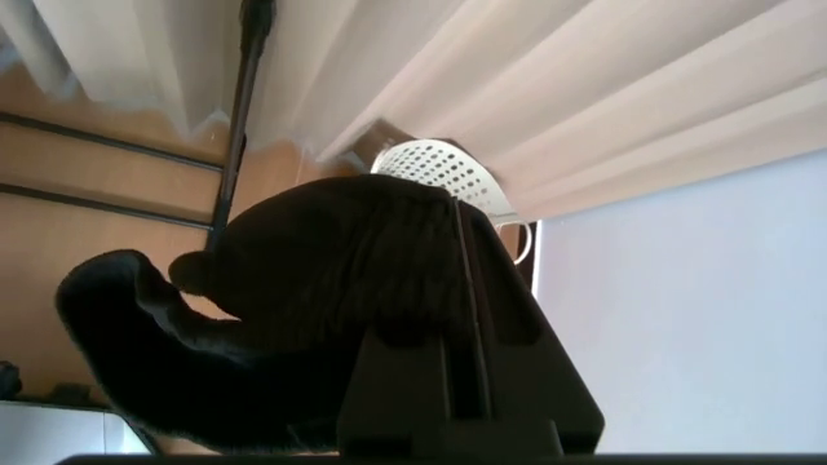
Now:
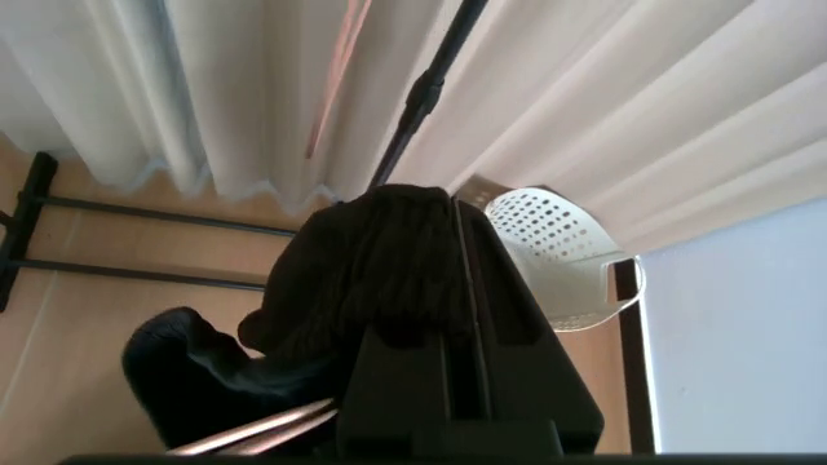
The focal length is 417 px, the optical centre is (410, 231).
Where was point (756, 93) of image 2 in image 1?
[637, 71]
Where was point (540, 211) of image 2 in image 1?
[446, 165]
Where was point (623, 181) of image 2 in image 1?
[522, 145]
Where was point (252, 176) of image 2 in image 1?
[134, 88]
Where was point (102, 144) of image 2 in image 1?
out of view
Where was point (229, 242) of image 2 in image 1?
[105, 159]
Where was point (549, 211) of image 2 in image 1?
[454, 166]
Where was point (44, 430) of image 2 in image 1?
out of view
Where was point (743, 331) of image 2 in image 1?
[612, 299]
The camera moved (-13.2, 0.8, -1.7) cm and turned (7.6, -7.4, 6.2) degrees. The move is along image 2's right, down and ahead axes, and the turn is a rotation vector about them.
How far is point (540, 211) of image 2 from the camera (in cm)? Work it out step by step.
In image 1: (446, 165)
Lens distortion: small
Corrected for the turn = (446, 165) rotated by (-7.6, 7.4, -6.2) degrees = (496, 214)
Parallax in x = 496 - 540 = -44 px
Pixels from centre = 496 - 410 = 86 px
Depth = (focal length · move right - pixels from centre · move ahead) / parallax = (417 · (-13.2) - 86 · (-1.7)) / (-44) = (-5504.4 - (-146.2)) / (-44) = -5358.2 / (-44) = 121.8 cm
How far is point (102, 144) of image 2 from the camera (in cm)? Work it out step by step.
In image 1: out of view, so can't triangulate
Depth ≈ 94.8 cm
